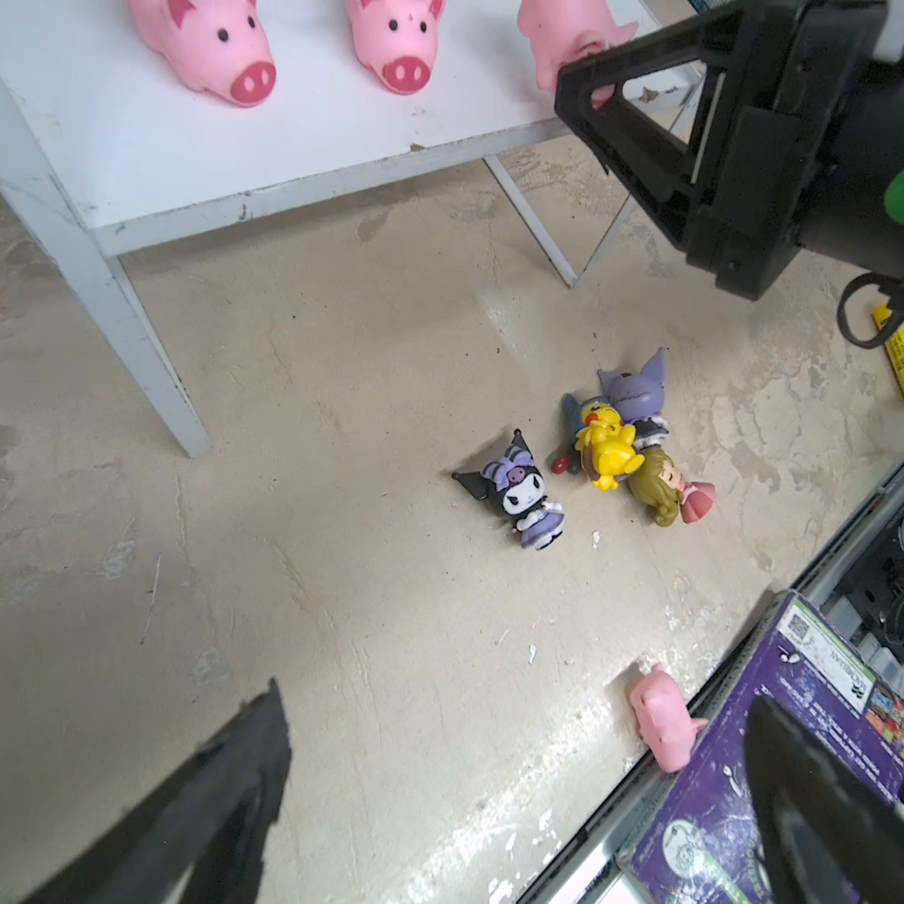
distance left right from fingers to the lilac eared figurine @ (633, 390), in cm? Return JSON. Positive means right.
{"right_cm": 8}
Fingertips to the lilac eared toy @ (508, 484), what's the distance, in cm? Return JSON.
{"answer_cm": 20}
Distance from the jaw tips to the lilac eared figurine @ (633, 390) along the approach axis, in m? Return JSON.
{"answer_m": 0.26}
